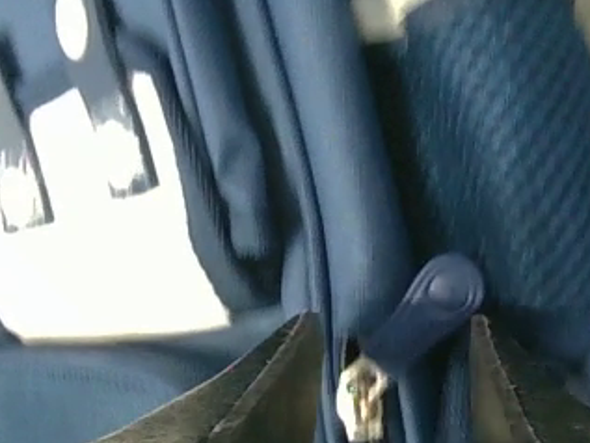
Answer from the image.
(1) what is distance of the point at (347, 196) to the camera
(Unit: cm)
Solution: Around 15.0 centimeters.
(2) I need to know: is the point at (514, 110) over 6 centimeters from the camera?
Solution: Yes
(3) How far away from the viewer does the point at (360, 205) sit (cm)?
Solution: About 14.9 centimeters from the camera.
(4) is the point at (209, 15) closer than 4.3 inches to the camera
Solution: No
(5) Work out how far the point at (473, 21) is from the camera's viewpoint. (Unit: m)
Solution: Around 0.133 meters.
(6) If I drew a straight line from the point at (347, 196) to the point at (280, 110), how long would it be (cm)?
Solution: They're about 2.6 centimeters apart.
